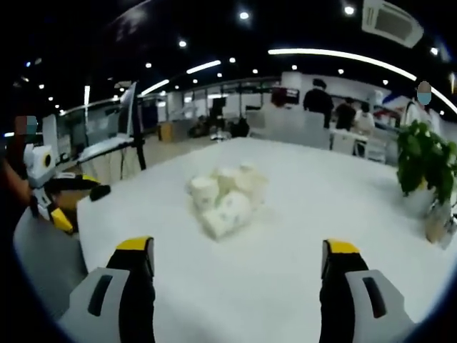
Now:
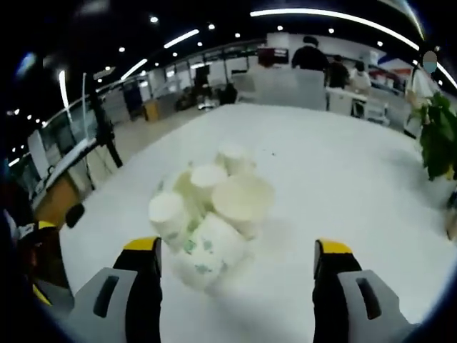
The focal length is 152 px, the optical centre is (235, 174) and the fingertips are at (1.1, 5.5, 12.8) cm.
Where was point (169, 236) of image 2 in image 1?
[203, 201]
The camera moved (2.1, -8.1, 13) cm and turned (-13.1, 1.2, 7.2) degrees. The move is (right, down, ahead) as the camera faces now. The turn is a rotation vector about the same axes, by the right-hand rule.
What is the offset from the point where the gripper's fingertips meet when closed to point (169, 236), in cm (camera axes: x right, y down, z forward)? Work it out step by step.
Match in image 1: (203, 201)
Lens distortion: too large to triangulate
Depth ≈ 16.6 cm
Right of the camera ≈ -8.3 cm
Down from the camera ≈ 7.9 cm
Offset = (right, down, depth) - fingertips = (-8.3, 7.9, 16.6) - (1.1, 5.5, 12.8) = (-9.4, 2.4, 3.8) cm
Would closing now pinch that exact spot? no
